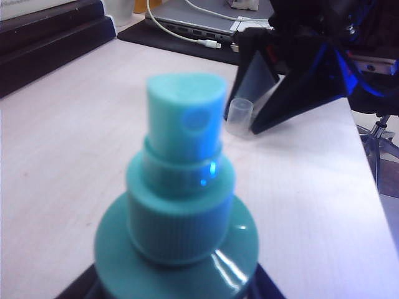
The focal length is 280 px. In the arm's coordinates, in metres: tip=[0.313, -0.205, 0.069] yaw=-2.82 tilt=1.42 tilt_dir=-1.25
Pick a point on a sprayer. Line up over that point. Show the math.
Sprayer: at (177, 249)
Going straight down, the gripper lands at: (177, 263)
Gap right in the picture ≈ 0.001 m
Gap up in the picture ≈ -0.013 m (measured parallel to the ground, though from here the point appears above the landing spot)
Picture right, in the arm's axes = (cos(yaw), sin(yaw)) = (cos(-2.82), sin(-2.82)) = (-0.949, -0.316)
Picture up, in the arm's axes = (-sin(yaw), cos(yaw)) = (0.316, -0.949)
Move = gap right * picture right + gap up * picture up = 0.001 * (-0.949, -0.316) + (-0.013) * (0.316, -0.949) = (-0.005, 0.012) m
Target = tip + move = (0.313, -0.205) + (-0.005, 0.012) = (0.308, -0.193) m
Length of the move = sqrt((-0.005)^2 + 0.012^2) = 0.013 m
Already lined up (within 0.02 m)? 0.013 < 0.02, so yes
